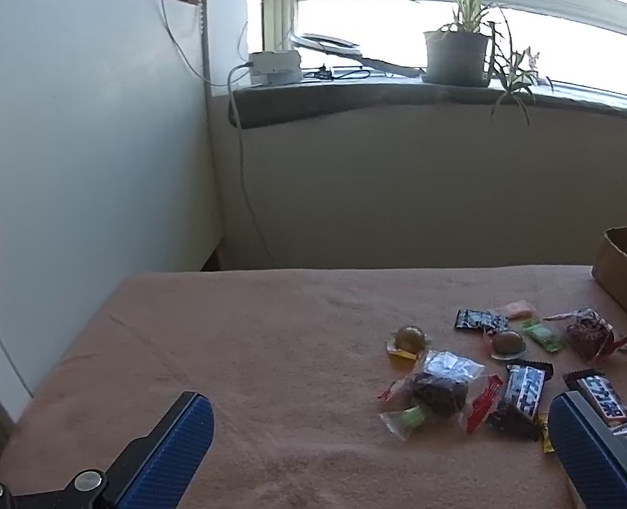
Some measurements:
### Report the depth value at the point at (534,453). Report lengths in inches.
8.7 inches

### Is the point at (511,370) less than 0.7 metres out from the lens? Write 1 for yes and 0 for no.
1

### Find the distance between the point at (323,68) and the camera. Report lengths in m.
1.244 metres

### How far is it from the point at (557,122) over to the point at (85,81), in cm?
83.8 centimetres

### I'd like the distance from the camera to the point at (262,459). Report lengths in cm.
24.9 centimetres

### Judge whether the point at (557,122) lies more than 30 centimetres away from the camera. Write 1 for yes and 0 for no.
1

